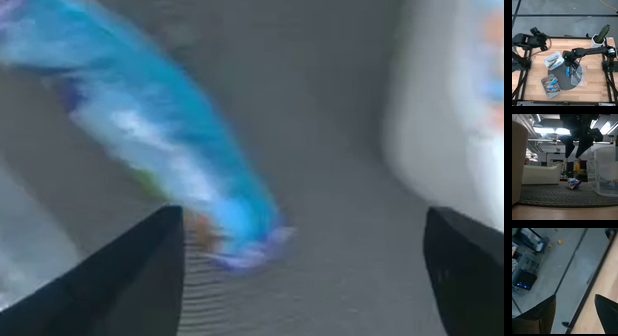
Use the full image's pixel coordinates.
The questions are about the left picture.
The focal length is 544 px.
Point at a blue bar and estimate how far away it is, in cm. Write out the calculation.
Pixel: (133, 111)
Edges: (106, 146), (179, 65)
Apparent size = √((179 − 106)² + (146 − 65)²) = 109 px
Physical size ≈ 3.9 cm
Distance = focal length × physical size / apparent size = 544 × 3.9 / 109 = 19.5 cm
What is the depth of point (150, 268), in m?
0.083
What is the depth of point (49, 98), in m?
0.204
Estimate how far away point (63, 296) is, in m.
0.068
